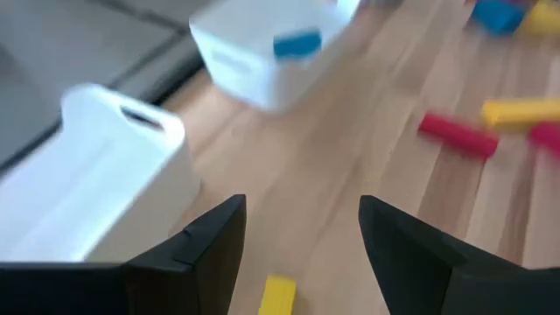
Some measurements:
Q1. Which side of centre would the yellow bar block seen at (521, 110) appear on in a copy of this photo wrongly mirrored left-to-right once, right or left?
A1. left

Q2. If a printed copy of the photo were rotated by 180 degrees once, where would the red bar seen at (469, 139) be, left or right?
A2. left

